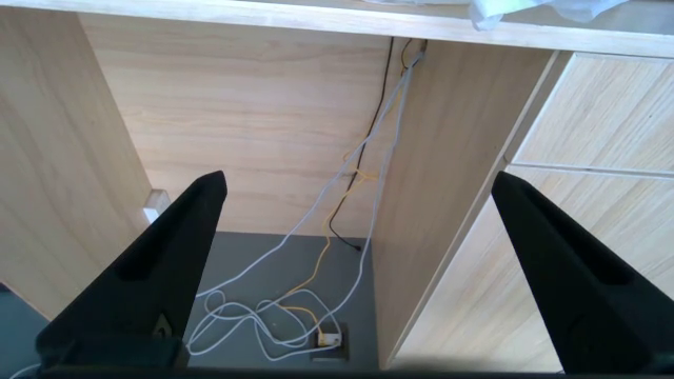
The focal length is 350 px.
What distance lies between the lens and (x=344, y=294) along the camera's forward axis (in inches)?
45.14

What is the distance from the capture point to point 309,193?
112.9 centimetres

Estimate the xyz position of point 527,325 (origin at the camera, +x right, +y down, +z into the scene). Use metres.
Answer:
(0.347, 0.238, 0.651)

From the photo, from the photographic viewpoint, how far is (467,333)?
0.696 meters

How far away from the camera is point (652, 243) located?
1.451ft

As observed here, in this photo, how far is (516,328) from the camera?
66.2 centimetres

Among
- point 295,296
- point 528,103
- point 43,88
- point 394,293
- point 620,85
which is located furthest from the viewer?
point 295,296

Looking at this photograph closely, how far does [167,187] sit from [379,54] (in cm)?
78.8

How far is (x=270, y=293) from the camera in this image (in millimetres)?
1137

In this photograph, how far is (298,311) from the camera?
1.107m

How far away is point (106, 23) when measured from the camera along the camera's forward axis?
760 mm

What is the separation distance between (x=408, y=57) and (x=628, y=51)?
0.558 m

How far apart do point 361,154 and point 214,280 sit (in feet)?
2.104

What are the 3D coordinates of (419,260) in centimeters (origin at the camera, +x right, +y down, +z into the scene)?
(15.5, 12.3, 68.4)

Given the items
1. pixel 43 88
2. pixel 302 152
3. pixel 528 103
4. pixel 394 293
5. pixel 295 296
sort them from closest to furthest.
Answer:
pixel 528 103, pixel 43 88, pixel 394 293, pixel 302 152, pixel 295 296

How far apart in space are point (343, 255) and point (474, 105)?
2.747 feet

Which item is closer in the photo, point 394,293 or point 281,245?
point 394,293

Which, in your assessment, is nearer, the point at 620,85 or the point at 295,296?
the point at 620,85

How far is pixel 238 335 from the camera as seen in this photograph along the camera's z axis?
105.6 cm

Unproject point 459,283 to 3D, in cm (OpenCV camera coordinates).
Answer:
(19.0, 13.7, 55.7)

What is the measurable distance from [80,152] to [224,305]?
0.594 metres

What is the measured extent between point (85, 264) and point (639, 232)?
105.4 cm

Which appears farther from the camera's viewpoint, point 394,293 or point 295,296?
point 295,296
